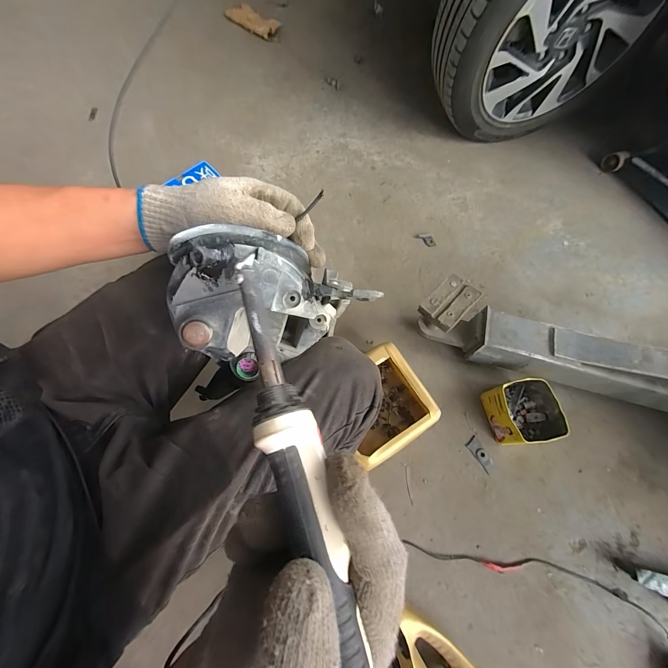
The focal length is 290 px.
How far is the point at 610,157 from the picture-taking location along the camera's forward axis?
1.032 m

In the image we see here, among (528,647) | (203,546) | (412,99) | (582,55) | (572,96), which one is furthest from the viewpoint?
(412,99)

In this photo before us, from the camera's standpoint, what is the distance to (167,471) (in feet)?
0.915

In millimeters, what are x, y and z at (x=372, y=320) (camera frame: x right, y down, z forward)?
(106, -37, 803)

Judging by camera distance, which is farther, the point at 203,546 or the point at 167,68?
the point at 167,68

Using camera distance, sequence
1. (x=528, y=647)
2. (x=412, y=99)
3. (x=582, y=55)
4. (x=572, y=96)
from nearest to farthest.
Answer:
1. (x=528, y=647)
2. (x=582, y=55)
3. (x=572, y=96)
4. (x=412, y=99)

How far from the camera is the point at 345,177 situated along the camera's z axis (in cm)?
99.9

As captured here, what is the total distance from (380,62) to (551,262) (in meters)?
1.089

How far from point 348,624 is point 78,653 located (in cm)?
31.5

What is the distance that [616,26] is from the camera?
2.596 ft

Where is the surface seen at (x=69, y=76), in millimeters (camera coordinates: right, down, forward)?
(-1009, -983, 1124)

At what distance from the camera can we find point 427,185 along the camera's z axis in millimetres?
994

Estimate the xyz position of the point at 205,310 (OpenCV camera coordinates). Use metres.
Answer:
(-0.093, -0.017, 0.215)

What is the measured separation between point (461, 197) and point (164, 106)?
3.671ft

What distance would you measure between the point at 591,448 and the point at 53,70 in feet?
7.108

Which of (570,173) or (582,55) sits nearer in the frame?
(582,55)

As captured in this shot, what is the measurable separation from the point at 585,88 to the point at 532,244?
545 mm

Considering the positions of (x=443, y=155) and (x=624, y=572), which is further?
(x=443, y=155)

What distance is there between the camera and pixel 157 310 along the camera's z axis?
12.45 inches

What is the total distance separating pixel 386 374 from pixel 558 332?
1.319ft

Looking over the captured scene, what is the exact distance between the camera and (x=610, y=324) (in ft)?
2.728

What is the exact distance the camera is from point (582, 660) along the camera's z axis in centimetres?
57.0

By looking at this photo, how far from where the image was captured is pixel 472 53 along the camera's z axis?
0.776m
